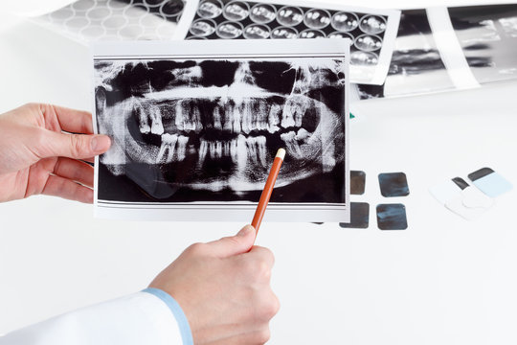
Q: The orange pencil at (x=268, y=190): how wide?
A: ~0.6 cm
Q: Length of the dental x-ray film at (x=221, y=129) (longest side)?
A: ~21.5 cm
